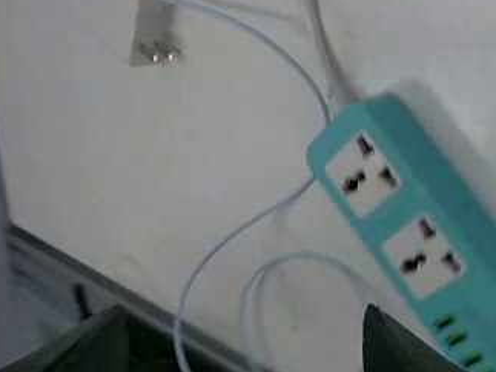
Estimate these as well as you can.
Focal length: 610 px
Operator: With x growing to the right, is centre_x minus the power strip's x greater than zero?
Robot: no
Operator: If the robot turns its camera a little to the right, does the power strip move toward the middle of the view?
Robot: yes
